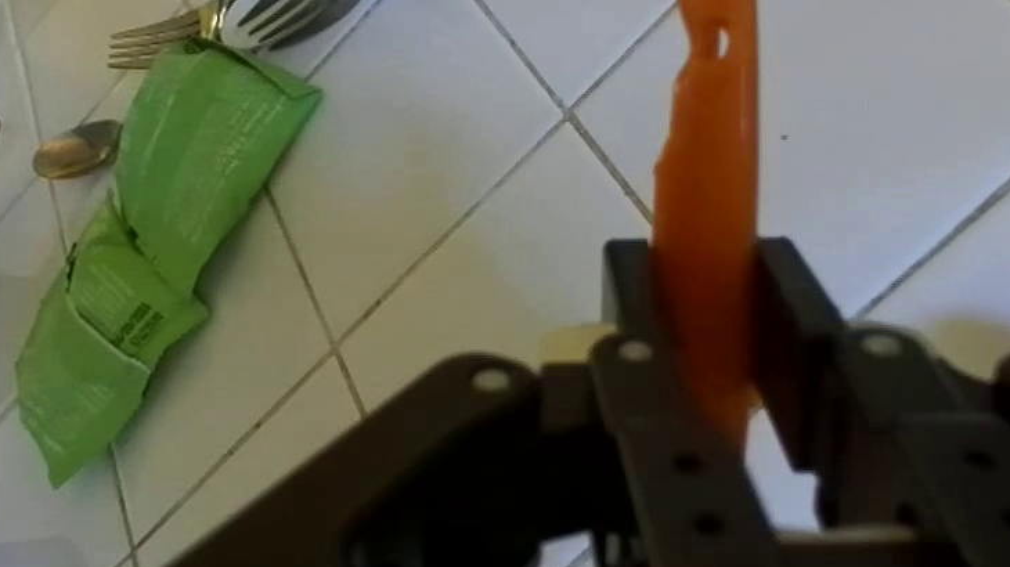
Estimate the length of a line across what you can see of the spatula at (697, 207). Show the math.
True size ≈ 1.6 cm
Endpoints: (653, 207), (757, 208)
Size in pixels = sqrt((757 - 653)^2 + (208 - 207)^2) = 104 px
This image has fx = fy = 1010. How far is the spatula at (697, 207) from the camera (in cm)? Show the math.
Depth = focal length * true size / size in pixels = 1010 * 1.6 / 104 = 15.5 cm
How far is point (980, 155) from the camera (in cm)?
24.0
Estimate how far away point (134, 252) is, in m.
0.409
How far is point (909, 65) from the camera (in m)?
0.260
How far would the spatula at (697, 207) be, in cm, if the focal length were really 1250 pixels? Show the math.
Depth = focal length * true size / size in pixels = 1250 * 1.6 / 104 = 19.2 cm
